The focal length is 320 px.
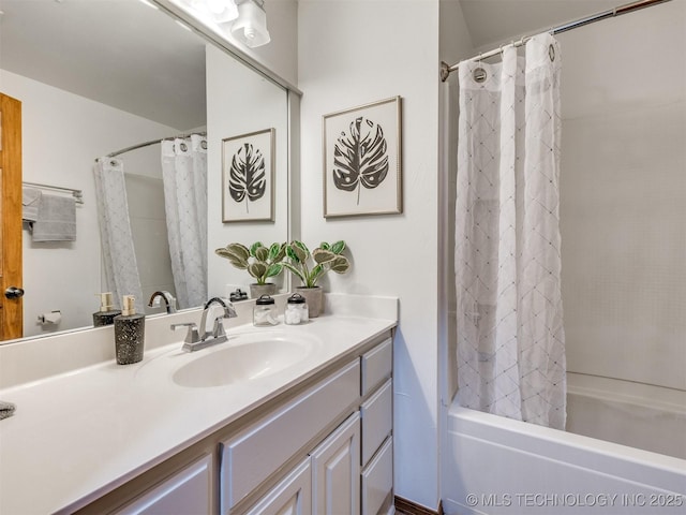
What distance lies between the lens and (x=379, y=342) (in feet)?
4.11

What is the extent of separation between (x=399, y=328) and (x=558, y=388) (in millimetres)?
637

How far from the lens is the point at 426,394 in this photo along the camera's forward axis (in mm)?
1321

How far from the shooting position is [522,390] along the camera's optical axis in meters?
1.25

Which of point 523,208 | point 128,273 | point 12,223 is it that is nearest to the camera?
point 12,223

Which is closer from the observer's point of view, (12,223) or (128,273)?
(12,223)

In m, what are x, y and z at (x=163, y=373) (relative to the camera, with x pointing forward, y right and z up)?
(0.80, -0.46, -0.30)

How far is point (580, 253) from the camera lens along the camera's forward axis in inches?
72.2

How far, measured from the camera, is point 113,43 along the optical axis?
0.95m

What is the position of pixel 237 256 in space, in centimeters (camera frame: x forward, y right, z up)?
(136, -45, 0)

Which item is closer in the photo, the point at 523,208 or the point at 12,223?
the point at 12,223

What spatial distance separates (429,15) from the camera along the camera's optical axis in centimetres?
129

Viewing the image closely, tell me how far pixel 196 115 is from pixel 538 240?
4.44 ft

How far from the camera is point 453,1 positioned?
59.5 inches

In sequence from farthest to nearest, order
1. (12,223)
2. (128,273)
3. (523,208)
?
(523,208)
(128,273)
(12,223)

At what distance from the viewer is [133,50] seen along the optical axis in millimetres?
999

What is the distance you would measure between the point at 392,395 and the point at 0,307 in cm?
129

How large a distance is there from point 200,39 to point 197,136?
0.35m

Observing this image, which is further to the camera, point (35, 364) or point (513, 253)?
point (513, 253)

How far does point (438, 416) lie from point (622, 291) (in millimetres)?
1299

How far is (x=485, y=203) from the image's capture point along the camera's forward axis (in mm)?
1334

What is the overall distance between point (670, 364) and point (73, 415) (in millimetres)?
2438

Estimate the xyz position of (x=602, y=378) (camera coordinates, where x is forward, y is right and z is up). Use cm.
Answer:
(177, 146, -68)
